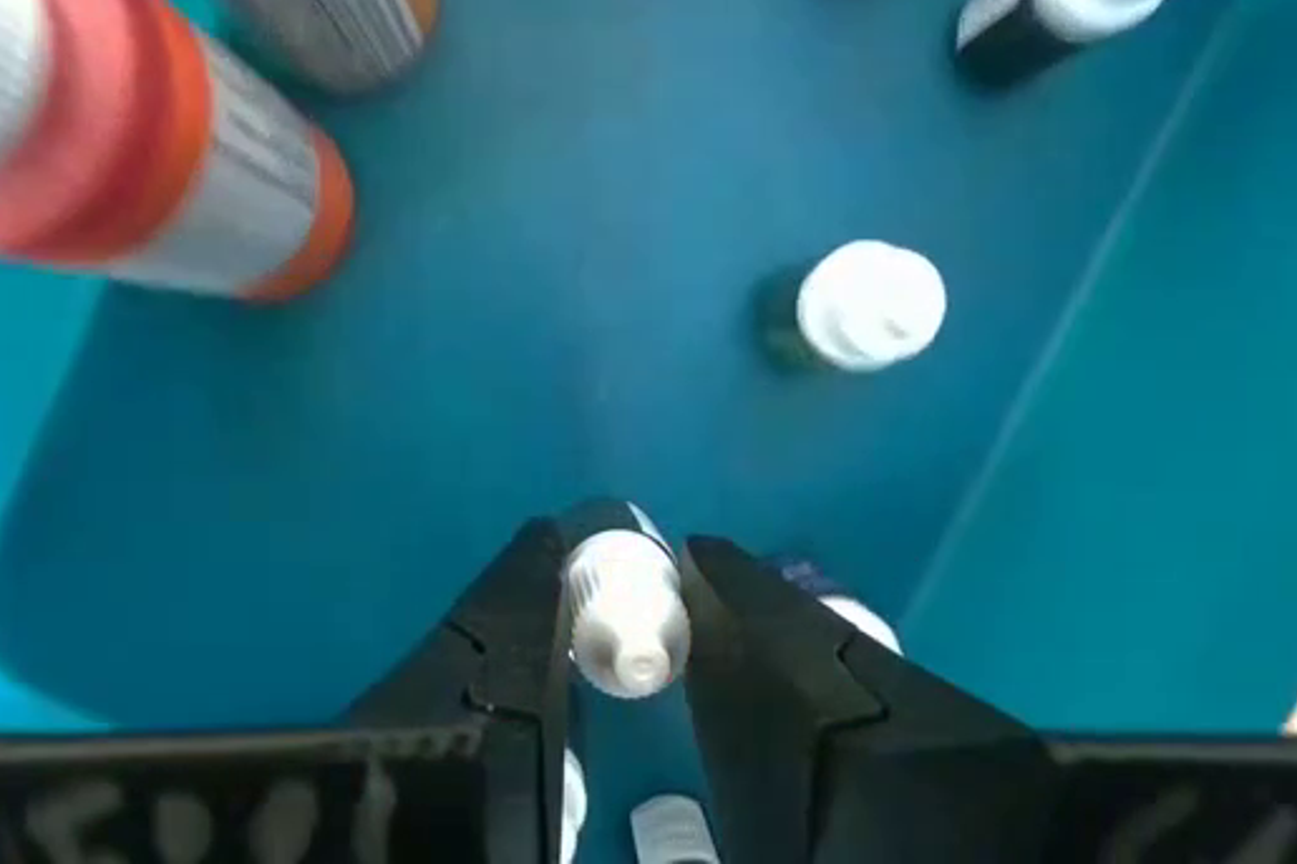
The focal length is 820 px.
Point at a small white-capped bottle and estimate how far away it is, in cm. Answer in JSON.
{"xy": [623, 603], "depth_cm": 9.3}
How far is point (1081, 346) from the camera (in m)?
0.150
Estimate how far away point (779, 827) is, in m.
0.068
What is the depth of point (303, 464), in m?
0.154
